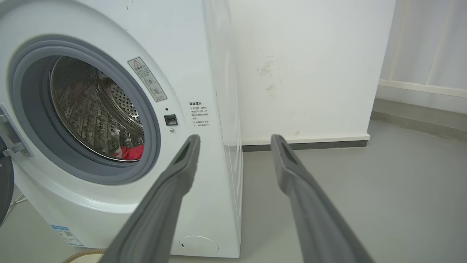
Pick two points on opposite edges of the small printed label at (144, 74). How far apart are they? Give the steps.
Physical size: about 8.3 cm
Edges: (133, 59), (163, 99)
Size in pixels = sqrt((163 - 133)^2 + (99 - 59)^2) = 50 px
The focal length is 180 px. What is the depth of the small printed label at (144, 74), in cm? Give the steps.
Distance = focal length * physical size / size in pixels = 180 * 8.3 / 50 = 29.9 cm
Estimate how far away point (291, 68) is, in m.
0.849
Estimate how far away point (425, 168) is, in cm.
77.0
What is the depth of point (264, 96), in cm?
92.2
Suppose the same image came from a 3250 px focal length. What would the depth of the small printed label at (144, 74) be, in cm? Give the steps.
Distance = focal length * physical size / size in pixels = 3250 * 8.3 / 50 = 539.5 cm
